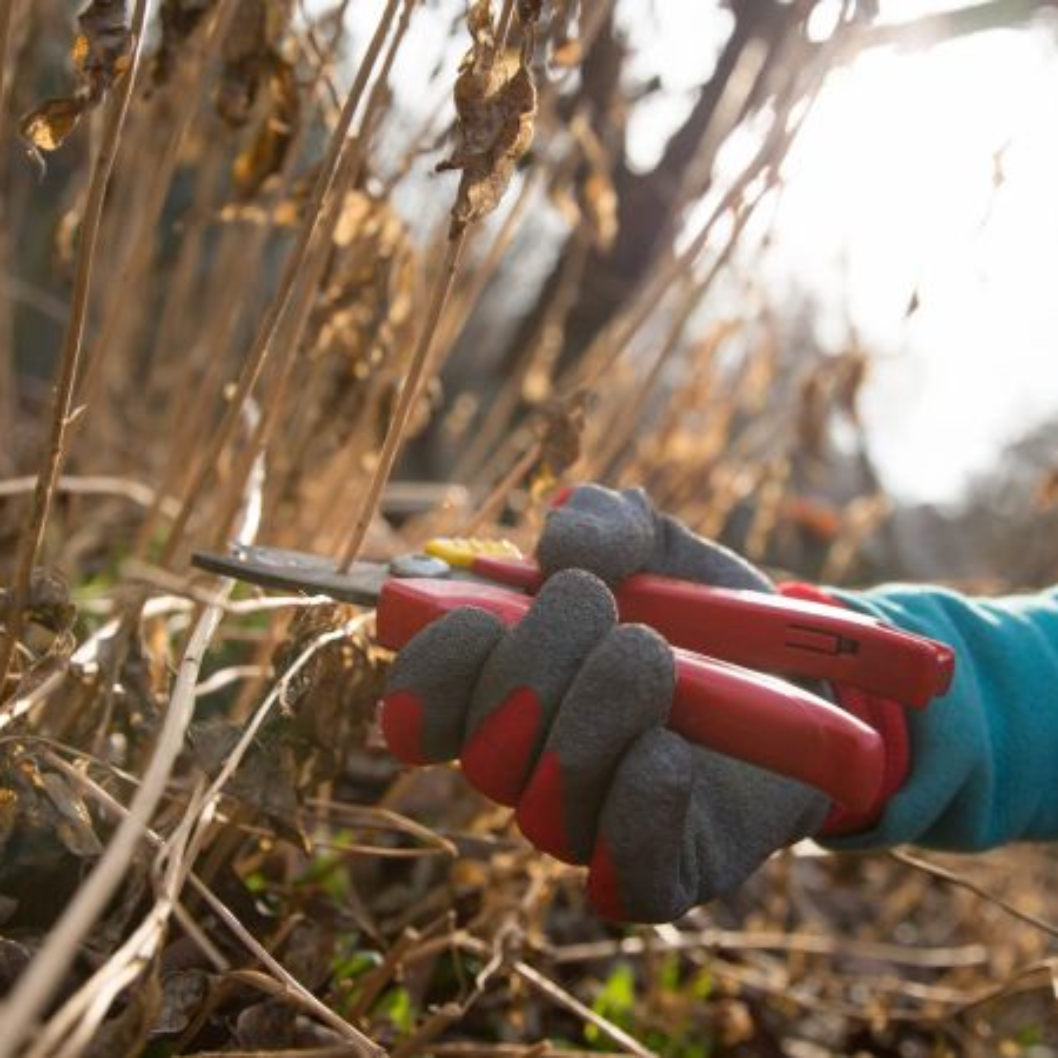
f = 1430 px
Between the glove finger near 596,739 and the metal blade near 299,572, the more distant from the lens is the metal blade.
For the red shear handle near 699,701 versus the pruning shears, the larger object is the pruning shears.
The direct distance between the glove finger near 596,739 and the metal blade near 299,572 works out to 5 in.
The distance between the lens and the pruning shears is 17 in.
The actual length of the metal blade near 299,572 is close to 2 in.
